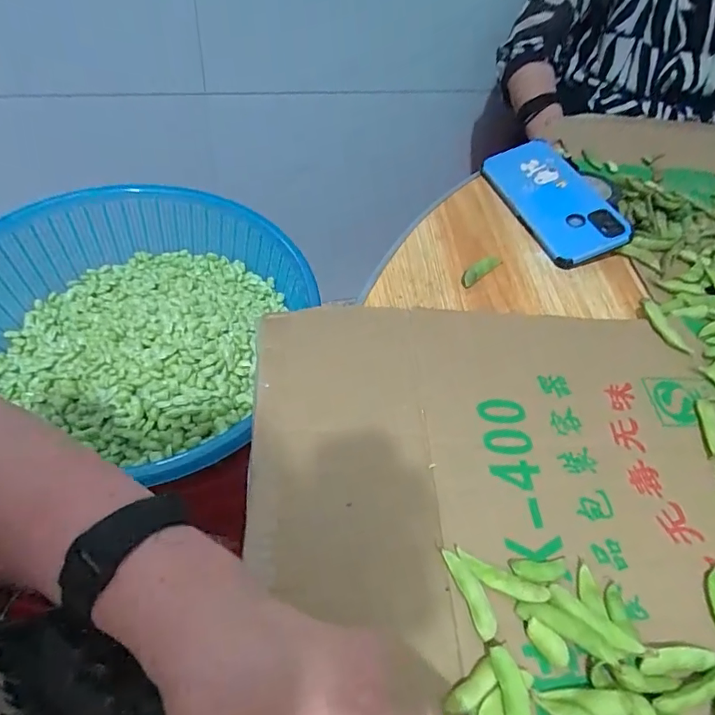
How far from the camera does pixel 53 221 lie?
0.623 meters

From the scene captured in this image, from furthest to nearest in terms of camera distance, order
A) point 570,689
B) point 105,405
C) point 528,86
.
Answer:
point 528,86
point 105,405
point 570,689

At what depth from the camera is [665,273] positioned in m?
0.468

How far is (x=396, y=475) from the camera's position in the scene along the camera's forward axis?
1.048ft

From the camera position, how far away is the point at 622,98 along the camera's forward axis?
0.830 m

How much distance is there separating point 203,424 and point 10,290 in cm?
31.6

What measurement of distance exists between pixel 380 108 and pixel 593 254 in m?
0.626

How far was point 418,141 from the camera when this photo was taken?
41.27 inches

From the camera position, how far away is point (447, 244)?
0.460 meters

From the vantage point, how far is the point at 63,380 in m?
0.548

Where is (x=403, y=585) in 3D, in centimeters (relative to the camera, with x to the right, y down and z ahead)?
(2.6, 12.9, 28.3)

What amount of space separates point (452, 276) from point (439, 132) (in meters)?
0.725

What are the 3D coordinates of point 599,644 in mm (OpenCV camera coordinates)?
(126, 150, 260)

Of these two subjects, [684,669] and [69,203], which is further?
[69,203]

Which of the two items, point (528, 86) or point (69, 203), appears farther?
point (528, 86)

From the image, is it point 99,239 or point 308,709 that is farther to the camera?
point 99,239

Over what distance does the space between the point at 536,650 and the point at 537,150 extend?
0.461 meters

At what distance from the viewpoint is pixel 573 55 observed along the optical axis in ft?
2.713

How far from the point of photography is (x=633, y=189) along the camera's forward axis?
500 mm

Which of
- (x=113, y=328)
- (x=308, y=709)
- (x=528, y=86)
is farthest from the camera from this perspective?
(x=528, y=86)

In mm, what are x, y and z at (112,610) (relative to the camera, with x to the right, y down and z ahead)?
(-107, 110, 218)

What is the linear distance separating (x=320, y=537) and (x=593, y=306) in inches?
12.31

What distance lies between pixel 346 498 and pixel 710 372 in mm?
301
